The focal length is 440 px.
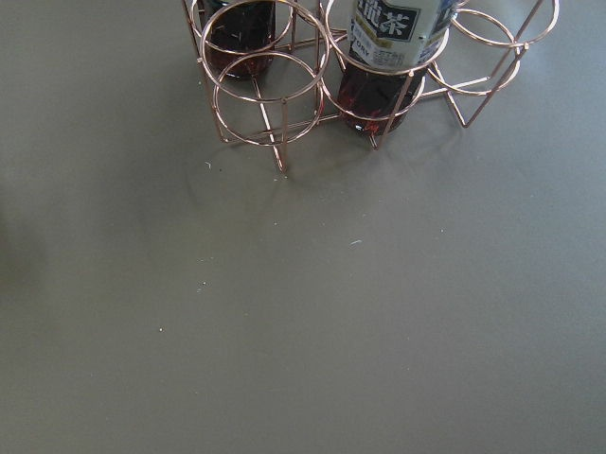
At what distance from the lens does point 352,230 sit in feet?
1.25

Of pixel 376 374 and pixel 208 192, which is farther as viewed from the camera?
pixel 208 192

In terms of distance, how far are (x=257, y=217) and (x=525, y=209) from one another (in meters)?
0.24

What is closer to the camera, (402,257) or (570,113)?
(402,257)

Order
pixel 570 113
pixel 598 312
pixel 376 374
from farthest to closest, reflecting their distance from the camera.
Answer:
pixel 570 113 > pixel 598 312 > pixel 376 374

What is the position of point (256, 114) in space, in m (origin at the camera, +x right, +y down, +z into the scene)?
(-0.044, -0.107, 0.411)

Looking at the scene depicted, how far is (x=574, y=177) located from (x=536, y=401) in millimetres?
205

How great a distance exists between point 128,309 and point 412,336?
0.754 ft

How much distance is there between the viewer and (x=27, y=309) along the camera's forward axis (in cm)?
35.0

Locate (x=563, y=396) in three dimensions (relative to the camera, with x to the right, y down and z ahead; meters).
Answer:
(0.207, 0.134, 0.348)

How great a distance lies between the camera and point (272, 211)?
1.258ft

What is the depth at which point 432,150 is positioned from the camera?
0.41 m

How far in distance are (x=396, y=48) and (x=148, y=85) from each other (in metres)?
0.25

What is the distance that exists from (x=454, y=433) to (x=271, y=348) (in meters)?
0.15

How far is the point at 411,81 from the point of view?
0.33 m

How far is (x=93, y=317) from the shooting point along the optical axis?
35.0 cm

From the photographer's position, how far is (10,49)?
1.384 ft

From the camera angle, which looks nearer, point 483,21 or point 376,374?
point 376,374

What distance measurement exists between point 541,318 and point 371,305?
142mm

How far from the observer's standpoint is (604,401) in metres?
0.35

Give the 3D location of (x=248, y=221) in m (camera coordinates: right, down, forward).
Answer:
(-0.047, -0.006, 0.379)

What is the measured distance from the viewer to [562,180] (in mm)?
405

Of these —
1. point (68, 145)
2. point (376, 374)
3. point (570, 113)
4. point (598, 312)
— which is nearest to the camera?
point (376, 374)
